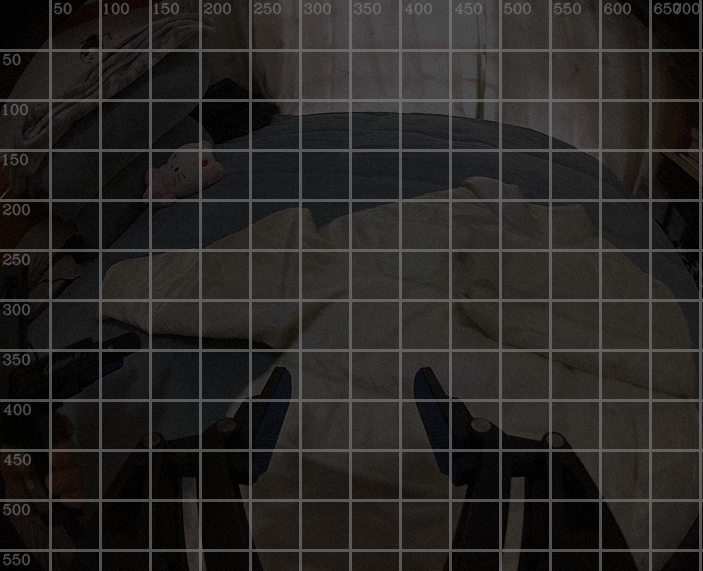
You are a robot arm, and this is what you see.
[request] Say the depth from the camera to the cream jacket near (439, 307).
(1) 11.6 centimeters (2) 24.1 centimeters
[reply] 2
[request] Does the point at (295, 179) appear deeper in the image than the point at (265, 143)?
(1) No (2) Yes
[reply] 1
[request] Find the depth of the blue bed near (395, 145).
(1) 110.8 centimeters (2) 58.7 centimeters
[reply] 2
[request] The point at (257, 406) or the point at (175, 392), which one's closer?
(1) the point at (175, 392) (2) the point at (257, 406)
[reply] 2
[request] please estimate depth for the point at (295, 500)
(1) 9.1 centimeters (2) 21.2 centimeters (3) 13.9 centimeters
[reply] 3
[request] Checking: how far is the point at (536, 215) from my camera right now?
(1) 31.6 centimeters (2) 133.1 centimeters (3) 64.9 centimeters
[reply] 1
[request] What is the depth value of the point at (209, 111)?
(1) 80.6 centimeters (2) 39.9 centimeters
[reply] 1
